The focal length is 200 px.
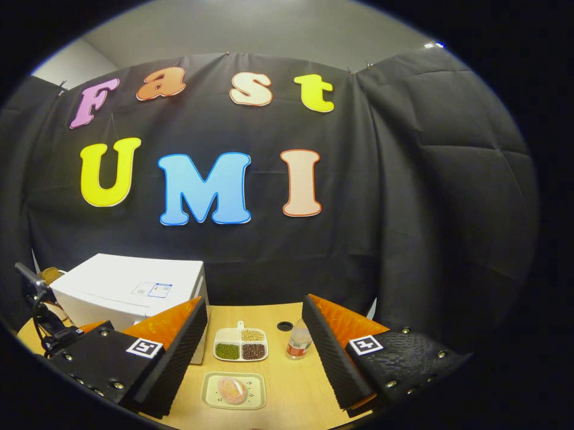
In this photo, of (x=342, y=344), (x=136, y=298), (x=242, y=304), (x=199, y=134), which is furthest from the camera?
(x=242, y=304)

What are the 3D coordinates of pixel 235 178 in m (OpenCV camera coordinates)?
(-0.181, -0.152, 0.663)

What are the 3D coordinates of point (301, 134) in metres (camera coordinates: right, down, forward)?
(0.073, -0.373, 0.726)

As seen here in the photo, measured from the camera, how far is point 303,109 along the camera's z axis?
72.1 centimetres

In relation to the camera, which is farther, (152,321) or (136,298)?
(136,298)

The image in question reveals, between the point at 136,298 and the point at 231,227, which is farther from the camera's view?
the point at 231,227

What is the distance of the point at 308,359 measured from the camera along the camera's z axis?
38.7cm

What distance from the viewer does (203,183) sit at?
628 mm

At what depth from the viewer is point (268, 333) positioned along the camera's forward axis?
0.495 meters

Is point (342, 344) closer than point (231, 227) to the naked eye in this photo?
Yes

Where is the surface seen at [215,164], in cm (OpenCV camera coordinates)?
(-25.2, -21.0, 63.5)

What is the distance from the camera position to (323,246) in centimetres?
79.6

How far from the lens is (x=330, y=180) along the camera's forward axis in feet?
2.565

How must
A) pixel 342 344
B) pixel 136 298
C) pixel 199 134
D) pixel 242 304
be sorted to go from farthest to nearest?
pixel 242 304, pixel 199 134, pixel 136 298, pixel 342 344

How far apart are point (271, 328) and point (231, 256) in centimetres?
33.7

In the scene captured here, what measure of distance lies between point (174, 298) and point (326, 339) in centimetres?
35.1

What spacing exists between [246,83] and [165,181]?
596 mm

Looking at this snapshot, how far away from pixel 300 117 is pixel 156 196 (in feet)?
2.240

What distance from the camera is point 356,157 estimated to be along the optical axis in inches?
30.60

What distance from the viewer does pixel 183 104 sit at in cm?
55.9

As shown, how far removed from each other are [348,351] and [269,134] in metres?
0.761

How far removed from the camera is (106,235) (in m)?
0.504

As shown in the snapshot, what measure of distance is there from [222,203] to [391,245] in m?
0.657
